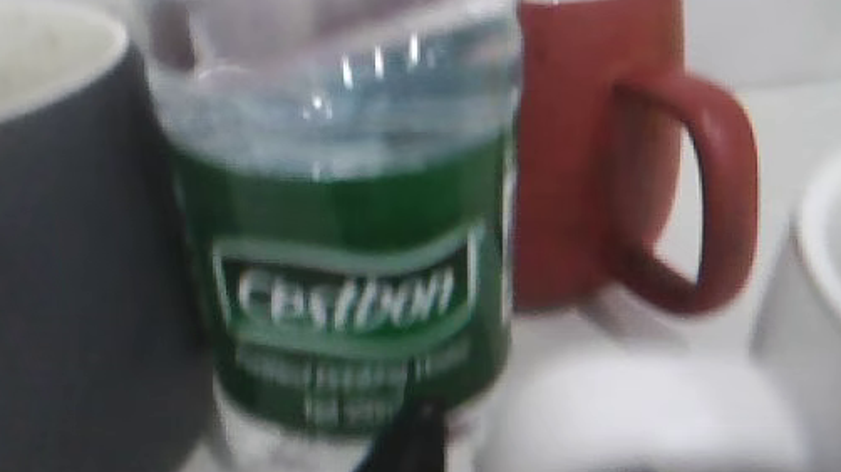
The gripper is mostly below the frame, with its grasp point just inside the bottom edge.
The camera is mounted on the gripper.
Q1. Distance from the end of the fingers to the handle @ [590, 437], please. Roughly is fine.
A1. It's 2 cm.

